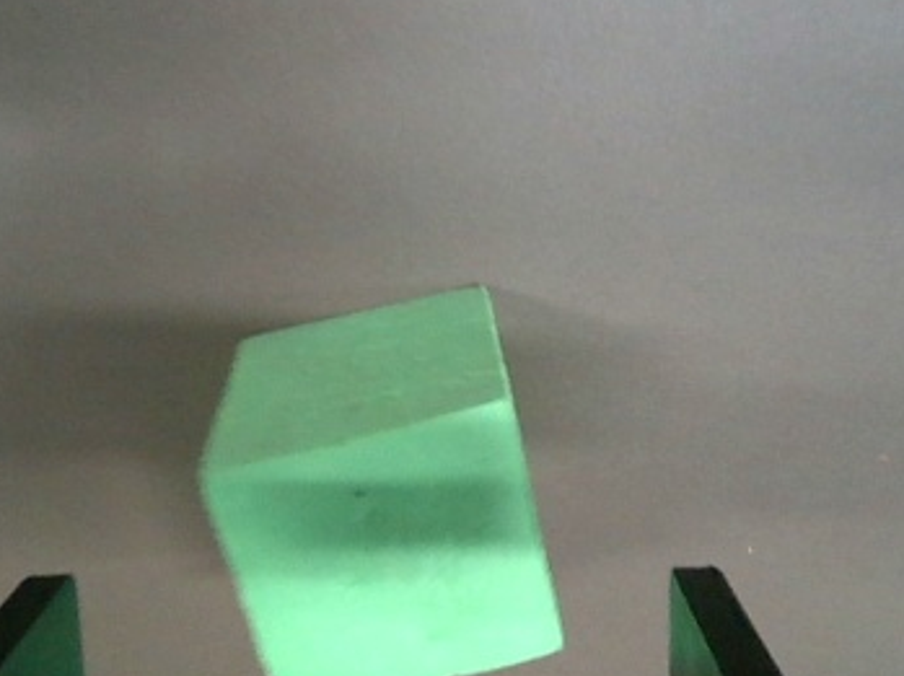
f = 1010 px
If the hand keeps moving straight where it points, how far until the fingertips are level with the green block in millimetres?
29
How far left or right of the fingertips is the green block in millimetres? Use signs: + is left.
4
